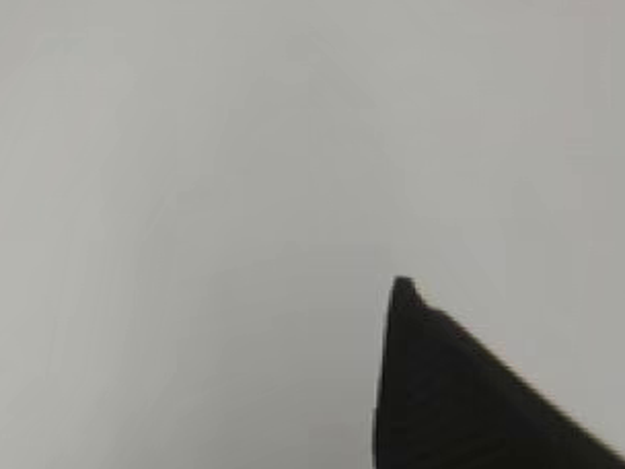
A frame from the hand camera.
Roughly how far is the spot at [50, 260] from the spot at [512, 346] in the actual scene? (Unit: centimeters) 17.1 cm or so.
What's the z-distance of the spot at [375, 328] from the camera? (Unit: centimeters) About 37.3 cm from the camera.
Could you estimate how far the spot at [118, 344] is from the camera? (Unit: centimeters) About 35.5 cm.
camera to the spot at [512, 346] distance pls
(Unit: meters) It's 0.378 m away.
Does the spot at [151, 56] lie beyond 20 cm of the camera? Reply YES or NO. YES.
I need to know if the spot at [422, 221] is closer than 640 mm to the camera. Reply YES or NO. YES.
